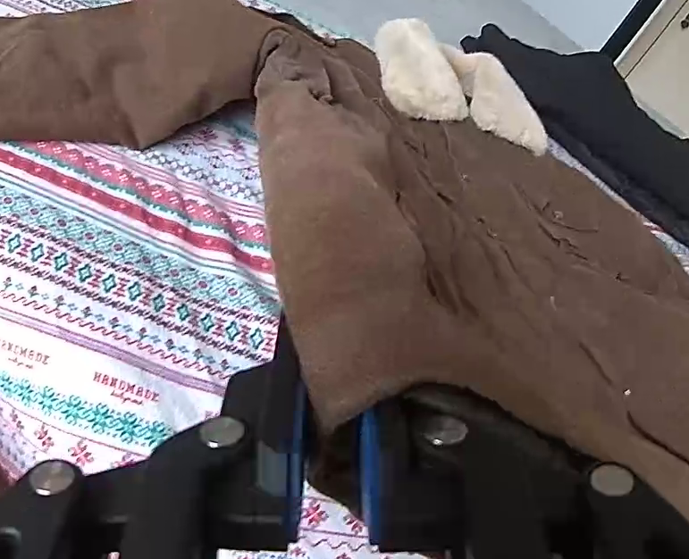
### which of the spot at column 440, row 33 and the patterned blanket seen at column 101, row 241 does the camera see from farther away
Farther: the spot at column 440, row 33

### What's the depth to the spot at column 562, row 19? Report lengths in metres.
Close to 2.076 m.

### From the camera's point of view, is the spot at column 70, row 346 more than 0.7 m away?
Nope

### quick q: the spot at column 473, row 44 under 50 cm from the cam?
Nope

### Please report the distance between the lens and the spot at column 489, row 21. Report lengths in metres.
It's 1.143 m away.

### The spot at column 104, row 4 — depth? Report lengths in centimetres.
It's roughly 50.1 cm from the lens.

